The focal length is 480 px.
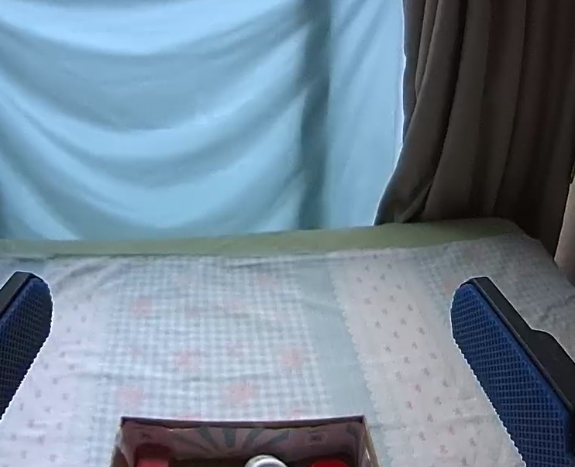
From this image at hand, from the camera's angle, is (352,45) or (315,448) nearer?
(315,448)

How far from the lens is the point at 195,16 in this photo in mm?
961

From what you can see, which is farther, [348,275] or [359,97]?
[359,97]

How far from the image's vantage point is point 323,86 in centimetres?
109.0

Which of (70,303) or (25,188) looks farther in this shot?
(25,188)

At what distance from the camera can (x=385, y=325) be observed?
0.825m

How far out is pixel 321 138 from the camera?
1.165 metres

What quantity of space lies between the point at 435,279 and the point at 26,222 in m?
1.053

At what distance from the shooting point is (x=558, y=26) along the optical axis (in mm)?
868

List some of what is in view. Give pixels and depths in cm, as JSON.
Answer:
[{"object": "blue cloth", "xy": [146, 95], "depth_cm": 104.4}, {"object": "small cardboard box", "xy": [363, 459], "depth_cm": 55.9}]

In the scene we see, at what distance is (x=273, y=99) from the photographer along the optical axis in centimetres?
109.2

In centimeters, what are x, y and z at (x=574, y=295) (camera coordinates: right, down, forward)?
(59.3, 15.4, 86.0)

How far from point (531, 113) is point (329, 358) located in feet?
2.379

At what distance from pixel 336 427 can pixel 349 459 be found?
0.075m

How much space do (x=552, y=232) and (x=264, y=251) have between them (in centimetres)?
73.7

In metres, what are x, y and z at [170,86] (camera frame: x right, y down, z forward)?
(-0.271, -0.336, 1.039)

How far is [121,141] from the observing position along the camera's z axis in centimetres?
109.7

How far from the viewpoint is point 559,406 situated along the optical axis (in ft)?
0.240
